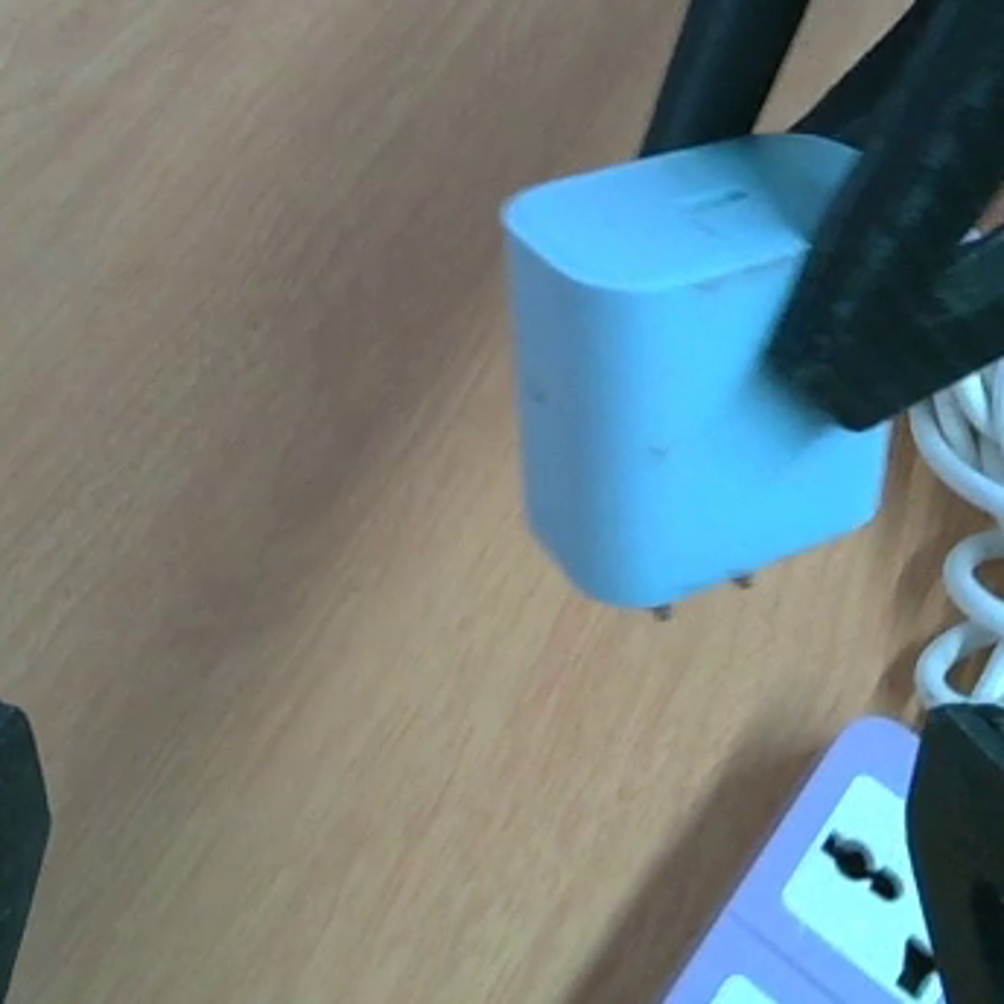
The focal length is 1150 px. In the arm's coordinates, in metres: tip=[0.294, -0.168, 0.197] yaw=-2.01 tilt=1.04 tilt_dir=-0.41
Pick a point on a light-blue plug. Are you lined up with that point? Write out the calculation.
Light-blue plug: pixel (684, 471)
Where the gripper would land if lowered straight down: (514, 986)
Gap right in the image ≈ 0.021 m
Gap up in the image ≈ 0.031 m
Image right, in the arm's axes = (cos(yaw), sin(yaw)) = (cos(-2.01), sin(-2.01)) = (-0.425, -0.905)
Image up, in the arm's axes = (-sin(yaw), cos(yaw)) = (0.905, -0.425)
Move = gap right · image right + gap up · image up = 0.021 · (-0.425, -0.905) + 0.031 · (0.905, -0.425) = (0.019, -0.032) m
New position = tip + move = (0.294, -0.168) + (0.019, -0.032) = (0.313, -0.200) m
Length of the move = √(0.019² + (-0.032)²) = 0.037 m
Lined up (within 0.02 m)? 0.037 ≥ 0.02, so no
